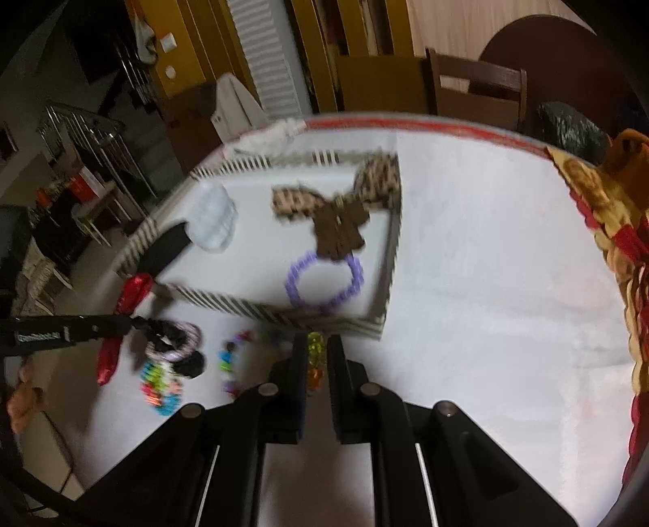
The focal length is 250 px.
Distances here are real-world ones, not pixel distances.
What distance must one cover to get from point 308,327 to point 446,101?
87.5cm

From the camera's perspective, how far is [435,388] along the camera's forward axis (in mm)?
147

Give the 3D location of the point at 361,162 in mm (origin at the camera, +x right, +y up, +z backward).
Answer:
(61, 148, -292)

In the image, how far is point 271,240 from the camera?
265 millimetres

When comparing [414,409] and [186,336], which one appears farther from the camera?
[186,336]

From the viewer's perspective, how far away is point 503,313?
164 mm

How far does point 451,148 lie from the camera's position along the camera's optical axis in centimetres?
33.2

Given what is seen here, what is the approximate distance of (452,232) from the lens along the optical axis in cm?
22.6

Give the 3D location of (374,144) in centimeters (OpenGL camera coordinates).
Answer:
(10.2, 22.5, -36.8)

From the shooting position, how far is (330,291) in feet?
0.691

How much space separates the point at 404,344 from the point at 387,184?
0.495 feet

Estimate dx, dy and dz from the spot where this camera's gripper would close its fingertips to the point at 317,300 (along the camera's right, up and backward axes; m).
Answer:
(0.002, 0.017, -0.079)

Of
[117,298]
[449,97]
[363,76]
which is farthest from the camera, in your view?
[363,76]

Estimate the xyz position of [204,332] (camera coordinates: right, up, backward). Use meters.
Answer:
(-0.101, -0.051, -0.212)

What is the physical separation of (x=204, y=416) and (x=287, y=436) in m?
0.026

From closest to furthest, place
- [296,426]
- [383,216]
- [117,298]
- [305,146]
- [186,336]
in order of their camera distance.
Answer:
[296,426] < [186,336] < [383,216] < [117,298] < [305,146]

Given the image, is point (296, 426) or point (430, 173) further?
point (430, 173)

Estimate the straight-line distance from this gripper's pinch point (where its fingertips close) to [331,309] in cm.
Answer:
7.1

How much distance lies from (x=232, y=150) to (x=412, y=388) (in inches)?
20.78

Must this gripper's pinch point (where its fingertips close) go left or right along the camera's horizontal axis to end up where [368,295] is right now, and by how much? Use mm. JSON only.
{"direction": "right", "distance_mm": 44}

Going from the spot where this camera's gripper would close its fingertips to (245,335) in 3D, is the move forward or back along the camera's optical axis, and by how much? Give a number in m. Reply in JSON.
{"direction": "forward", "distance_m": 0.072}

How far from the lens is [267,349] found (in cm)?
19.0

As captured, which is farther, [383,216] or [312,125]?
[312,125]

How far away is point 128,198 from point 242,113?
180.6 cm

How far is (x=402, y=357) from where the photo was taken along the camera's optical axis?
0.547 ft

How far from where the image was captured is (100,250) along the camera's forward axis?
2.002 metres

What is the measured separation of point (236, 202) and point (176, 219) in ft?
0.366
